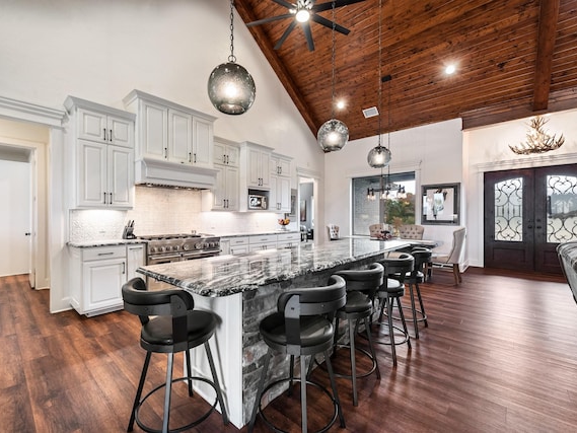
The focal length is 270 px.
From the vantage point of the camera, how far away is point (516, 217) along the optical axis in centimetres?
641

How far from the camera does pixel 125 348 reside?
8.07 feet

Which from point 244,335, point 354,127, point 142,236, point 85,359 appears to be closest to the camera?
point 244,335

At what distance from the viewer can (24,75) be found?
10.2ft

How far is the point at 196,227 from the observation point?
16.2 feet

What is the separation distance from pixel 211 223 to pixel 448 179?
523cm

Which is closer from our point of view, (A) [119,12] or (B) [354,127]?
(A) [119,12]

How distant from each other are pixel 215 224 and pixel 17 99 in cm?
317

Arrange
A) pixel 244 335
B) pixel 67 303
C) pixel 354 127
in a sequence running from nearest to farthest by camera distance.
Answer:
pixel 244 335 → pixel 67 303 → pixel 354 127

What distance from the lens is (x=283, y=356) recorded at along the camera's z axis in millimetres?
1917

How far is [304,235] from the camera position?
8811mm

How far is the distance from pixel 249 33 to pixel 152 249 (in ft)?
16.8

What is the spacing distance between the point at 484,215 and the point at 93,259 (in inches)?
308

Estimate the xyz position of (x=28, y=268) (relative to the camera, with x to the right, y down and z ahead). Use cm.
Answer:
(-534, 107, 536)

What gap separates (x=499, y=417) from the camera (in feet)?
5.67

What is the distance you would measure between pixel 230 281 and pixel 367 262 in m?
2.02

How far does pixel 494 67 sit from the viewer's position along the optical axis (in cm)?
520

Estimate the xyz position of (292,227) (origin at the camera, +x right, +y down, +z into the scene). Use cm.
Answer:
(9, 30, 727)

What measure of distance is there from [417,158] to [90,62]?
260 inches

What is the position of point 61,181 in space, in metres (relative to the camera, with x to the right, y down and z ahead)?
(-2.99, -0.46, 3.45)

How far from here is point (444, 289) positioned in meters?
4.70

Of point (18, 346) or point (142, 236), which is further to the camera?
point (142, 236)

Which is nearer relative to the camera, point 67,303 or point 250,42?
point 67,303
